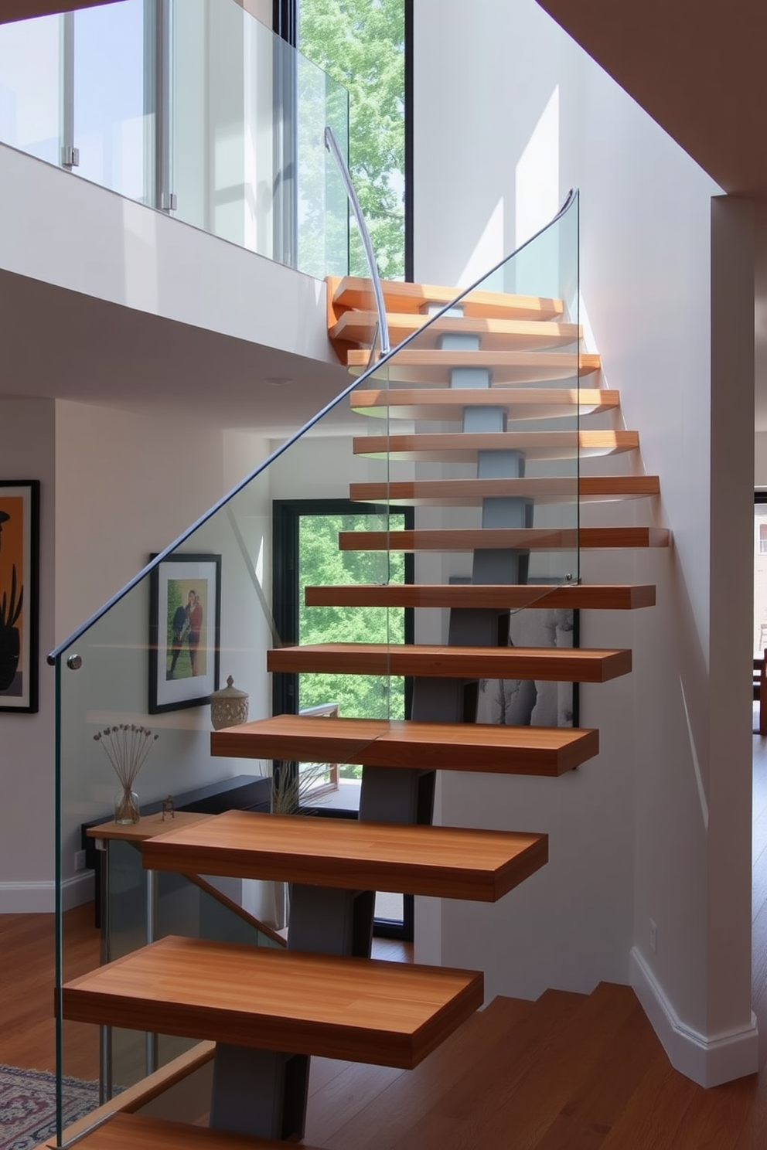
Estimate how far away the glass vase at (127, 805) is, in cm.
273.2
